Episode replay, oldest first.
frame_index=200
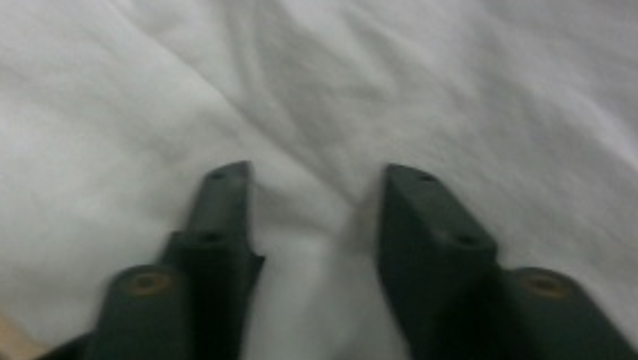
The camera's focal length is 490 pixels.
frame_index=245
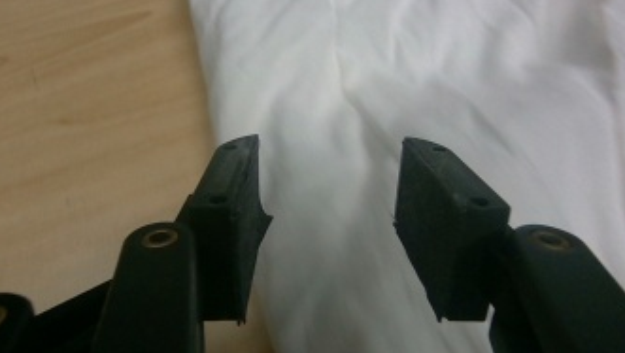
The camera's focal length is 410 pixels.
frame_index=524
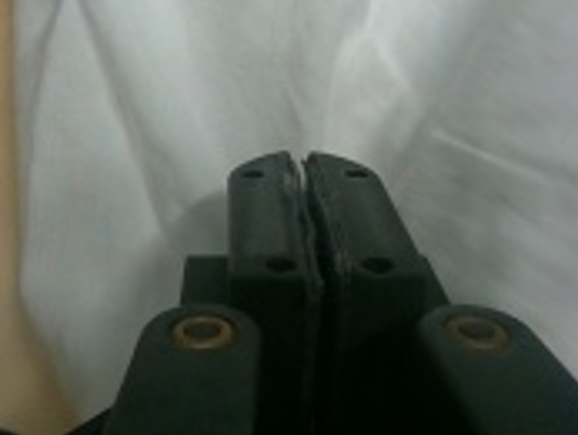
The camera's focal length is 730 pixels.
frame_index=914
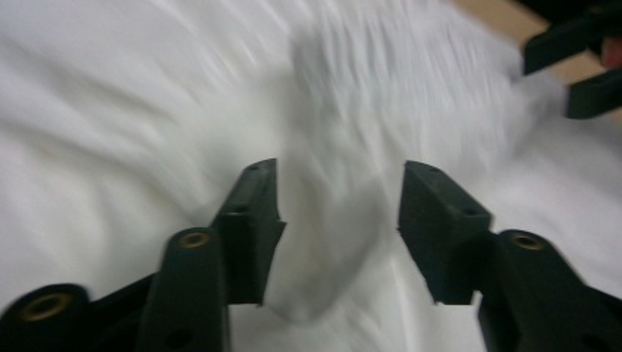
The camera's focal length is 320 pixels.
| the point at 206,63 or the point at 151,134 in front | the point at 151,134 |
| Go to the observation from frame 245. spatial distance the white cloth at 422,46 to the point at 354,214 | 9.7 centimetres |
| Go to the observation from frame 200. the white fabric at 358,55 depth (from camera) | 14.8 centimetres |
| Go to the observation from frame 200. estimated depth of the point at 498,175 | 14.2 centimetres |
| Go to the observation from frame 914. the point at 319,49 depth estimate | 25.7 centimetres |
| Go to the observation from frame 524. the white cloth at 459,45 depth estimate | 14.4 centimetres |
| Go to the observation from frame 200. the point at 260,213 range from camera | 12.6 centimetres |
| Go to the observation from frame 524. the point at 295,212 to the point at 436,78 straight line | 5.8 centimetres |
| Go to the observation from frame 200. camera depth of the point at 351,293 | 12.0 centimetres |
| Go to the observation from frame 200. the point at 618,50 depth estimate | 15.1 centimetres |
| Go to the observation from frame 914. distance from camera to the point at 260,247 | 8.5 centimetres |
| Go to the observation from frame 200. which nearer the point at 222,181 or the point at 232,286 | the point at 232,286 |
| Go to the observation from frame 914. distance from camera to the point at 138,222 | 15.8 centimetres |
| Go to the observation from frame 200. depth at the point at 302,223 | 12.6 centimetres |
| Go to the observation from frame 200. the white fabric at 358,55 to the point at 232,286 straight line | 9.3 centimetres |
